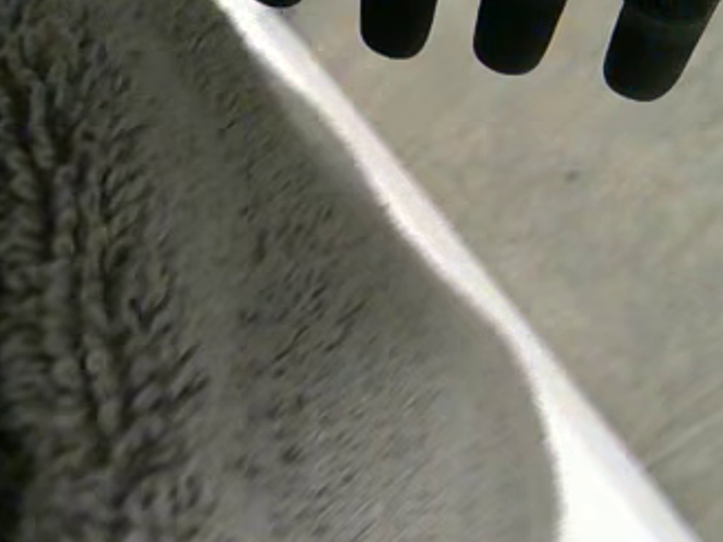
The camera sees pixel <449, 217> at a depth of 30.4 in.
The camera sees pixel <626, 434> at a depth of 26.1 in.
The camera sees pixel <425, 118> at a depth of 31.7 in.
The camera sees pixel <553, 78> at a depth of 29.8 in.
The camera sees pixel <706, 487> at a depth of 24.9 in.
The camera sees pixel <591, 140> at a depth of 28.7 in.
